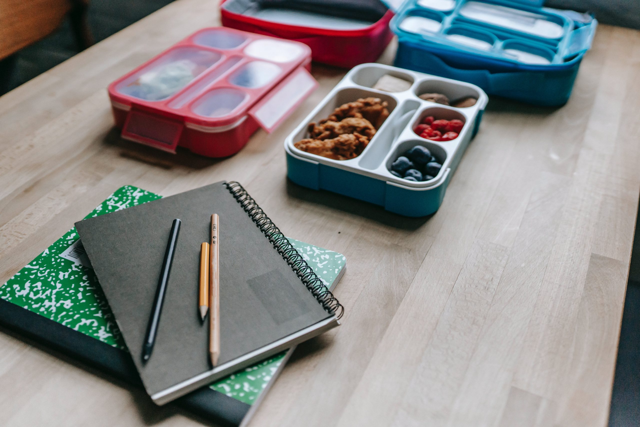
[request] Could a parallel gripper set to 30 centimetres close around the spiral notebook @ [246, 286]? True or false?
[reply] True
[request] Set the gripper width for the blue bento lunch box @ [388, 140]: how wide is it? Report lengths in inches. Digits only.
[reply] 7.1
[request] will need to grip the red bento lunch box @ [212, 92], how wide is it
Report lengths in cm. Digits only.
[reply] 15.3
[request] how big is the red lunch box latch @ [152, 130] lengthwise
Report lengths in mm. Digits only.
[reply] 68
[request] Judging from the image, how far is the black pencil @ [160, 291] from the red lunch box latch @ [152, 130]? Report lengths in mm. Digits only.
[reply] 283
